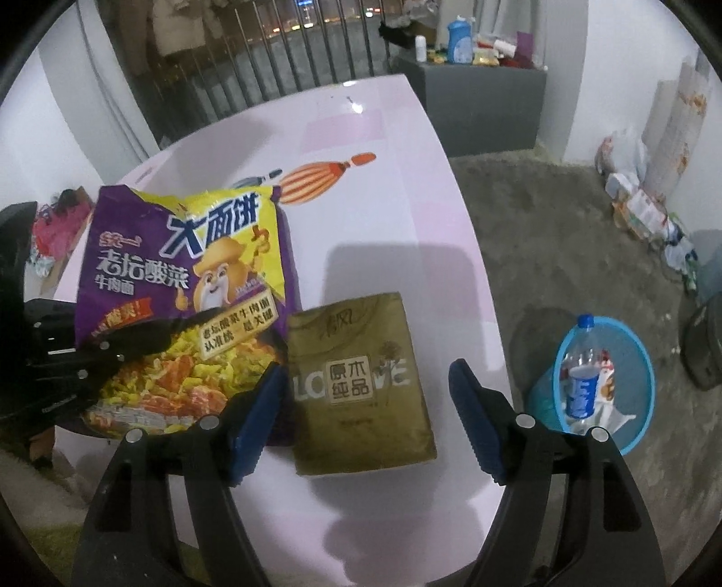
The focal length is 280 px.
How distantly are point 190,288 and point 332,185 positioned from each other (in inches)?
4.99

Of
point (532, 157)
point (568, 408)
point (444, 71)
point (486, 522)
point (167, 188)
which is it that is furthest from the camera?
point (532, 157)

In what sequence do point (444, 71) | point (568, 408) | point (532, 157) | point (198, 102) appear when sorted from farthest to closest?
1. point (198, 102)
2. point (532, 157)
3. point (444, 71)
4. point (568, 408)

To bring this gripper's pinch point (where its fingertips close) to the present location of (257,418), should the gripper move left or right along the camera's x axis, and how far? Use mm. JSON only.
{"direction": "left", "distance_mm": 37}

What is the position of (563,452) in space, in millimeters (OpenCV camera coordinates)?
(55, 43, 56)

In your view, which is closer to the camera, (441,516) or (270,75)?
(441,516)

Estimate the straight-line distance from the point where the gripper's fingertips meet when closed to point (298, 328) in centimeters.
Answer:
4.3

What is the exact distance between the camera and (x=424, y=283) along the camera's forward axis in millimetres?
144

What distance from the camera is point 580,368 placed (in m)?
0.40

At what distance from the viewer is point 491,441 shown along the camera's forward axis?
6.8 cm

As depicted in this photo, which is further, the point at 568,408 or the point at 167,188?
the point at 568,408

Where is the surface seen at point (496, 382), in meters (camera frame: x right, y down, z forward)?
(0.058, 0.037, 0.116)

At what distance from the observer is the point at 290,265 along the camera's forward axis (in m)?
0.16

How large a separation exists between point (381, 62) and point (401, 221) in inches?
83.59

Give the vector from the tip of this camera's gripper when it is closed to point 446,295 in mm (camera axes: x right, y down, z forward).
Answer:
(38, -40, 10)

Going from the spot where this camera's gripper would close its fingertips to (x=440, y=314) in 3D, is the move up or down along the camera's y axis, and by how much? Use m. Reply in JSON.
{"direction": "up", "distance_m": 0.031}

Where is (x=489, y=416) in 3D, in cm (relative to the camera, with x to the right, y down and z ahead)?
(3.7, 3.5, 7.4)

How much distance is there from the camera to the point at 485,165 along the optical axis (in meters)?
0.96

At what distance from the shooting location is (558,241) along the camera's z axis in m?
0.73

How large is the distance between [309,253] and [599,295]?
2.764 feet

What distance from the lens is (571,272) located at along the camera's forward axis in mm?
667

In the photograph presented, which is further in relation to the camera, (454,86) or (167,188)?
(454,86)

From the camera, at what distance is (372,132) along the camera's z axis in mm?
243

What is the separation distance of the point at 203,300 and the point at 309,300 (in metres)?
0.07

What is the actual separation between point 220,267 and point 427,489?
16.4cm

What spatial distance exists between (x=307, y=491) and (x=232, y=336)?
88 mm

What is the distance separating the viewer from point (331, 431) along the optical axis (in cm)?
10.5
